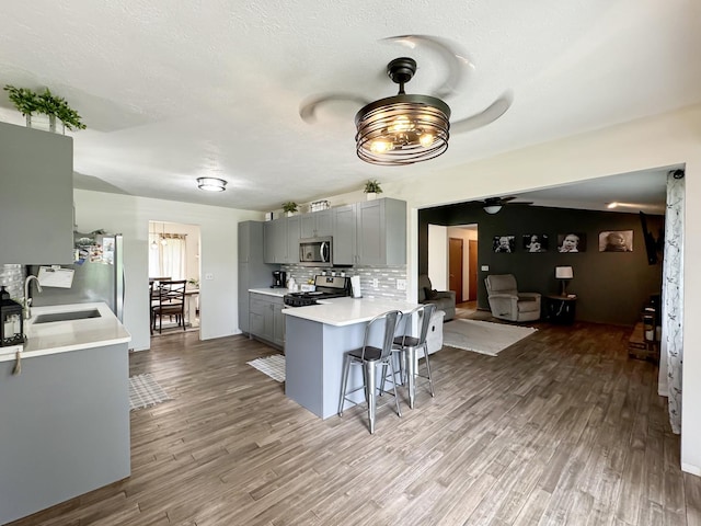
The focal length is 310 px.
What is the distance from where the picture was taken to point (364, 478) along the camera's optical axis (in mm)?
2041

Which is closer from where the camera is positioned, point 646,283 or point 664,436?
point 664,436

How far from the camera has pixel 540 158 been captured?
2771 millimetres

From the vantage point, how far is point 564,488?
1963 mm

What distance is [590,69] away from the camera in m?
1.69

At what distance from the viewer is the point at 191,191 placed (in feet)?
14.9

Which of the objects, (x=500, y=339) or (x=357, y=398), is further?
(x=500, y=339)

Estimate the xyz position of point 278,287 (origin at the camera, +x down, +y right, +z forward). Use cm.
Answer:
(47, -137, 594)

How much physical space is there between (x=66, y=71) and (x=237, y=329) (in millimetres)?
4932

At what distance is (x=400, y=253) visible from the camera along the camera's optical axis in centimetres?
388

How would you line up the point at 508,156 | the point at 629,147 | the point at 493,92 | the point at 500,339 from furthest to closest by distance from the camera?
1. the point at 500,339
2. the point at 508,156
3. the point at 629,147
4. the point at 493,92

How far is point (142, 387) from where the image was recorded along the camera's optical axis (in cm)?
349

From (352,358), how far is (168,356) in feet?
10.7

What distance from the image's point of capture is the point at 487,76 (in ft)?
5.70

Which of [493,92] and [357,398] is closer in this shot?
[493,92]

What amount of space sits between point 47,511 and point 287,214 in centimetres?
451

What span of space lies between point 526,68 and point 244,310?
5406 millimetres

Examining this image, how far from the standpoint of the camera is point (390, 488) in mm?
1955

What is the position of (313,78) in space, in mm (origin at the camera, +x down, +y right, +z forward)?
(-1037, -206, 1753)

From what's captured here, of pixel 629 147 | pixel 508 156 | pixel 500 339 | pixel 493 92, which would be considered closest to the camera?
pixel 493 92

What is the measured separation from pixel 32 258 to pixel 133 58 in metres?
1.21

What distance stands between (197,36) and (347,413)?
9.59 ft

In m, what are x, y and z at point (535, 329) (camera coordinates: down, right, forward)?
(1.35, 3.75, 6.34)
